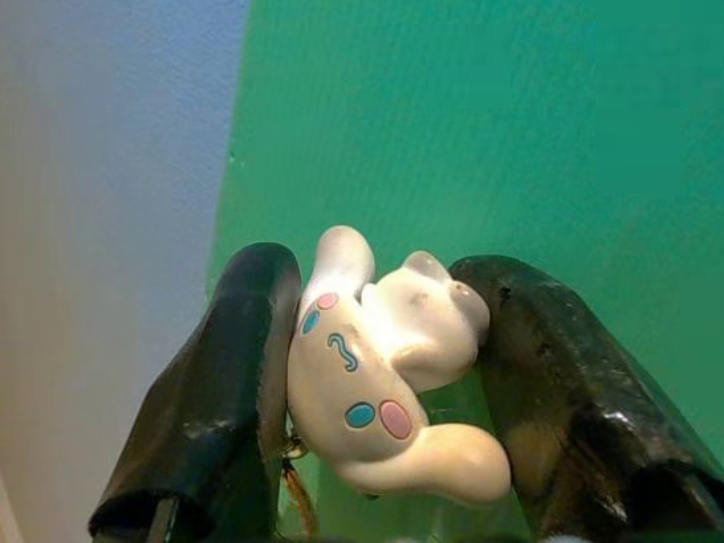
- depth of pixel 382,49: 11.6 cm
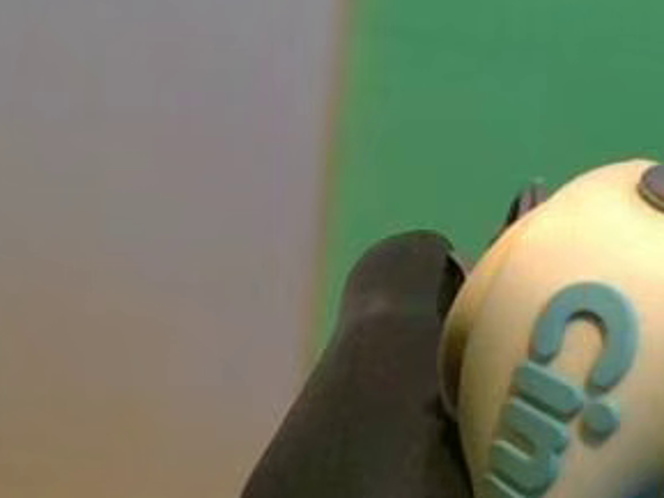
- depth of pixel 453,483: 6.1 cm
